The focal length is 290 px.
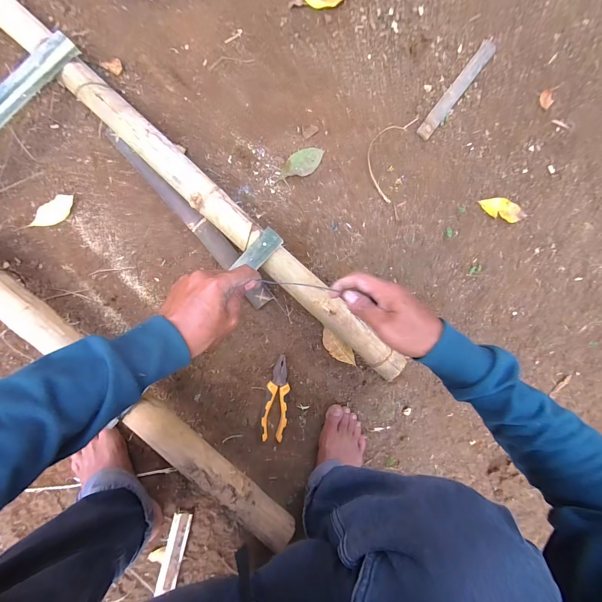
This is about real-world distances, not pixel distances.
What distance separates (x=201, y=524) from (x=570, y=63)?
3.896 feet

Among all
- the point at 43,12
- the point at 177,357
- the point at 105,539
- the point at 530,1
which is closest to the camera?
the point at 177,357

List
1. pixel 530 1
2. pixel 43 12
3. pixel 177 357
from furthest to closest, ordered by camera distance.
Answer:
1. pixel 530 1
2. pixel 43 12
3. pixel 177 357

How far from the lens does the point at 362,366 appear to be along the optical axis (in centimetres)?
56.1

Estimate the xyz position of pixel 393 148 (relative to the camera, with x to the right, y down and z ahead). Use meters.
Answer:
(0.180, -0.297, 0.557)

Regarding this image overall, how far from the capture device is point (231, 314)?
31.8 cm

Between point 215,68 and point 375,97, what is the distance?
297 millimetres

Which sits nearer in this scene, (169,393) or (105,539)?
(105,539)

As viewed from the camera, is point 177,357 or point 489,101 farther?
point 489,101

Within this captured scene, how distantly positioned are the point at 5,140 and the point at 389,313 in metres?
0.70

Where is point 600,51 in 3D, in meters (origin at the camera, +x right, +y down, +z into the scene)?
(0.642, -0.533, 0.614)

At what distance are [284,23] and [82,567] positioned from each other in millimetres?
823

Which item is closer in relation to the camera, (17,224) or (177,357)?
(177,357)

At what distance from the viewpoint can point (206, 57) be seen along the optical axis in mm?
509

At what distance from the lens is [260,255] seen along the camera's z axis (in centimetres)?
44.8

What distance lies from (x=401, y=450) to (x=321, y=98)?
0.69 m

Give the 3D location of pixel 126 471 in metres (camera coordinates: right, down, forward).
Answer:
(-0.288, 0.281, 0.474)

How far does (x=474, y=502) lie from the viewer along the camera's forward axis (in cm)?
21.4

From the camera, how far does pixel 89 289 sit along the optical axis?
1.682 ft

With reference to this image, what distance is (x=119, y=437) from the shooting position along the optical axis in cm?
49.8

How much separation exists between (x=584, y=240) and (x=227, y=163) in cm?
73.6

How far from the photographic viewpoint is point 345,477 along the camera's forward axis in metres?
0.36

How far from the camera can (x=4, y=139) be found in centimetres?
50.0
